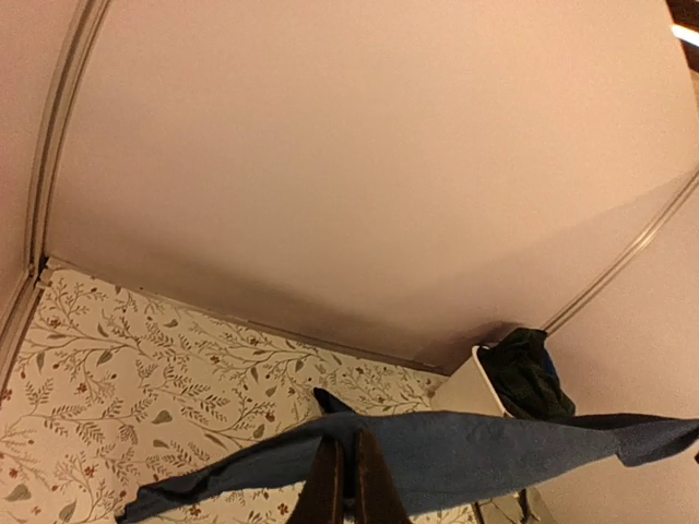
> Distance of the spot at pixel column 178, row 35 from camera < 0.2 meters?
no
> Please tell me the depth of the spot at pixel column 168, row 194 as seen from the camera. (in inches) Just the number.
18.9
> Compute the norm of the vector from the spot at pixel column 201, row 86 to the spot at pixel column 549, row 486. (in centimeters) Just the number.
116.5
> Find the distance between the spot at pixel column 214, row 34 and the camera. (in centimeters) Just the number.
35.9
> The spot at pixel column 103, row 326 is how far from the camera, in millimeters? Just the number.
465
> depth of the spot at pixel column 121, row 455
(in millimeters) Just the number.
358
